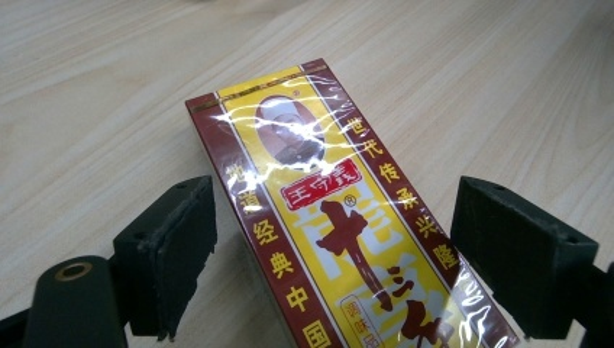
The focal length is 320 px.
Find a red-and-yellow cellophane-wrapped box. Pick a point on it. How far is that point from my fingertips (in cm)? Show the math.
Where the fingertips would meet: pixel (333, 195), depth: about 11.4 cm
Red-and-yellow cellophane-wrapped box: pixel (375, 286), depth: about 9.3 cm
Forward = object depth - fingertip depth = 9.3 - 11.4 = -2.1 cm
Right of the fingertips: about 1.1 cm
Down from the fingertips: about 2.6 cm
Straight-line distance = sqrt(forward^2 + right^2 + down^2) = sqrt((-2.1)^2 + 1.1^2 + 2.6^2) = 3.5 cm
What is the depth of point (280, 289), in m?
0.090
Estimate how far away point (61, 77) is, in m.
0.140
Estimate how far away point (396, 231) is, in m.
0.102
